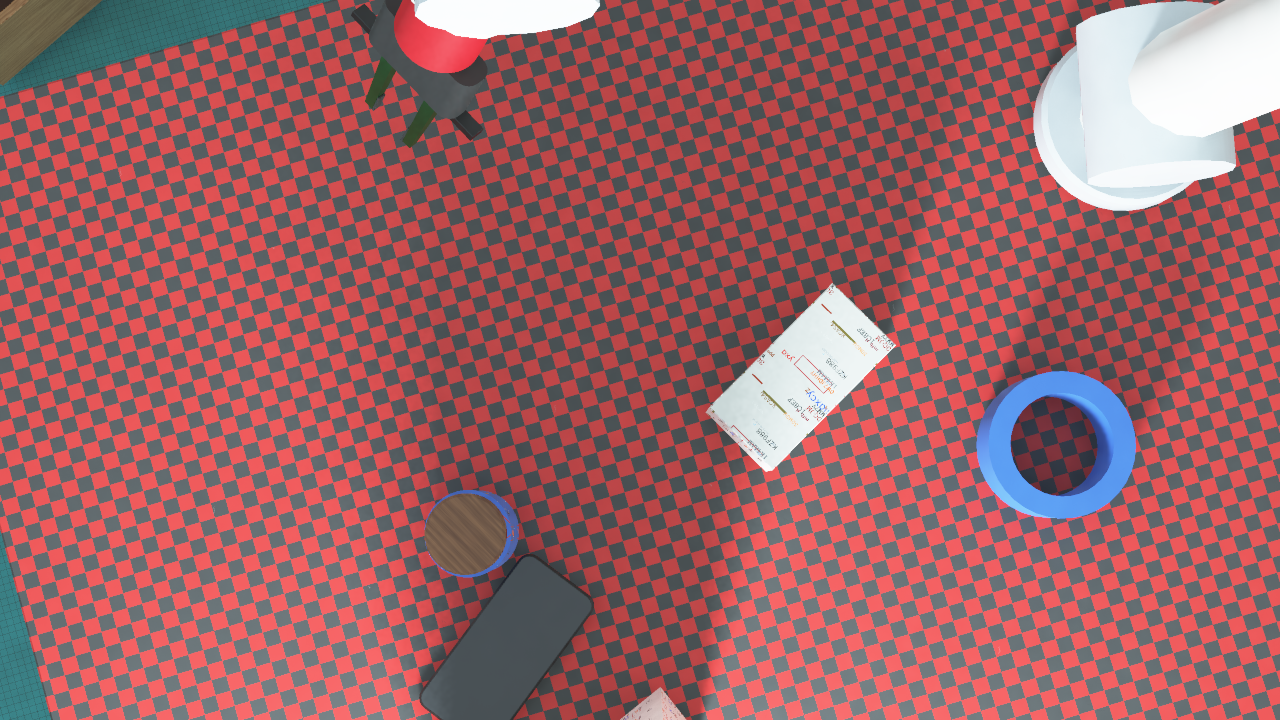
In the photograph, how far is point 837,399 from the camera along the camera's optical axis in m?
1.288

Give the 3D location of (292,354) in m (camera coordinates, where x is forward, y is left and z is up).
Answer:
(1.368, 0.266, 0.004)

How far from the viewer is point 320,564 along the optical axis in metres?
1.355

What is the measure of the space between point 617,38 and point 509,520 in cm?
38.8

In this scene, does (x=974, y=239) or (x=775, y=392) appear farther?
(x=974, y=239)

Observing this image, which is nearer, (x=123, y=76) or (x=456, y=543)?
(x=456, y=543)

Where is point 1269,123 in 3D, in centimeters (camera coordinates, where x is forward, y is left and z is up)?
(137.9, -48.6, 18.3)

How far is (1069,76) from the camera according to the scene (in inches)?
53.02

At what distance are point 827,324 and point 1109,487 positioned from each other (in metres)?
0.241

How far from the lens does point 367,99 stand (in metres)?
1.214

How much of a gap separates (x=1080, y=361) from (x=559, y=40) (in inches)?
18.54

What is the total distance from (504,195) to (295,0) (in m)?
1.007

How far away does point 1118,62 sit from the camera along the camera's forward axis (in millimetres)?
1250

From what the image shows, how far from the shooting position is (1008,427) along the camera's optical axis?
131.4cm

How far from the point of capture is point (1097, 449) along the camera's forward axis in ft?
4.461

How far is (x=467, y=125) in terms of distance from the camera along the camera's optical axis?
1157 millimetres
